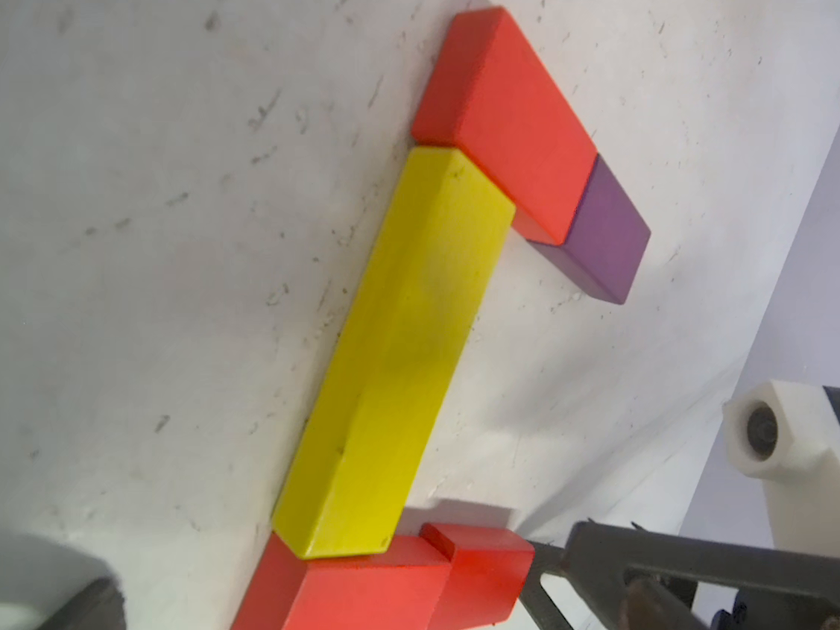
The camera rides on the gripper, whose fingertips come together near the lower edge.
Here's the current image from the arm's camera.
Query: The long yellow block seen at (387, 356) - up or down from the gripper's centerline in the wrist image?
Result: up
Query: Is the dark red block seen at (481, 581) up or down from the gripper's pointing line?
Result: down
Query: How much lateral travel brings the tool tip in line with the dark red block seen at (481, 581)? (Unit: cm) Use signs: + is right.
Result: 3.5
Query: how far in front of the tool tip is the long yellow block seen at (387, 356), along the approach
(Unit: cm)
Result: 3.2
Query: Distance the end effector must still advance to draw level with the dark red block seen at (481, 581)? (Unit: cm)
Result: 5.3
